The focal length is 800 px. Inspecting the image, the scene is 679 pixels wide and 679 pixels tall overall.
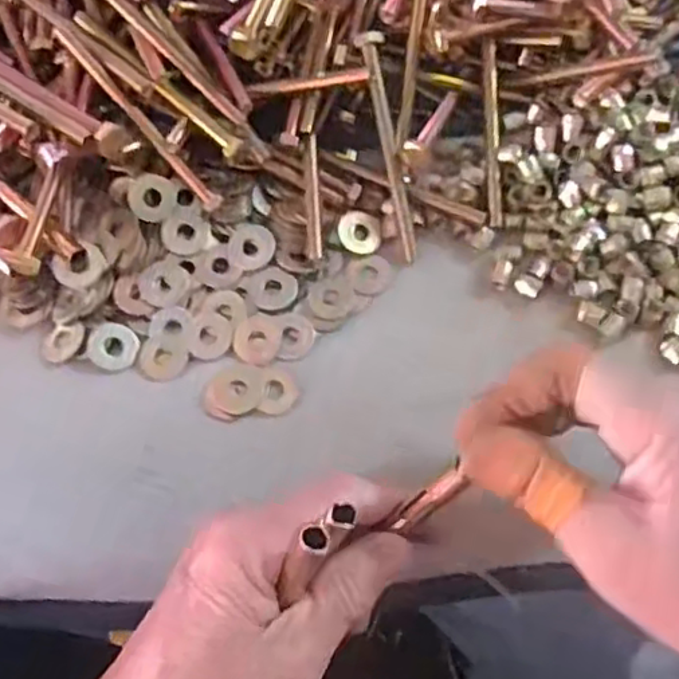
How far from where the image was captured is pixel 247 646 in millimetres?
246

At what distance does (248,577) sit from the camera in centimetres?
25.2

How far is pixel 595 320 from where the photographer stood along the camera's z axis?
0.347 metres

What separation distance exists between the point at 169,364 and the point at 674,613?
22.3cm

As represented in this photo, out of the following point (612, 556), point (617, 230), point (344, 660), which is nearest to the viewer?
point (612, 556)

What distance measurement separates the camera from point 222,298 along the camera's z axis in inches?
14.20

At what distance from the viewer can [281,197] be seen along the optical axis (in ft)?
1.267

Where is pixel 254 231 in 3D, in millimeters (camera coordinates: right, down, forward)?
(-39, -50, 369)

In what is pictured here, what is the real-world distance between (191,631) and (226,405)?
0.113 metres

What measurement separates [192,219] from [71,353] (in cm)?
8.2

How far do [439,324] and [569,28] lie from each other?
15.2 centimetres

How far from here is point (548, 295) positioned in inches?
14.10

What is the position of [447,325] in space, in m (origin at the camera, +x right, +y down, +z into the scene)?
(0.047, -0.006, 0.352)

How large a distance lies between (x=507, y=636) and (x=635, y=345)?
17.41 inches

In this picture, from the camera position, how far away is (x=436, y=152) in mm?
383

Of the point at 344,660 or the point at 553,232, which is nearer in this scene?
the point at 553,232

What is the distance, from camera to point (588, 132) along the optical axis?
36.7 cm

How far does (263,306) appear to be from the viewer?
360 millimetres

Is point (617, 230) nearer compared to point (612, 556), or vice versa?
point (612, 556)

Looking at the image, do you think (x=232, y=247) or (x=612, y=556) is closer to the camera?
(x=612, y=556)

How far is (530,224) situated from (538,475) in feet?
0.519

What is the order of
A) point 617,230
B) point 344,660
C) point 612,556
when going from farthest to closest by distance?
point 344,660 > point 617,230 > point 612,556

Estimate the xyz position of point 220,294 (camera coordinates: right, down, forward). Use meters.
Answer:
(-0.053, -0.020, 0.361)
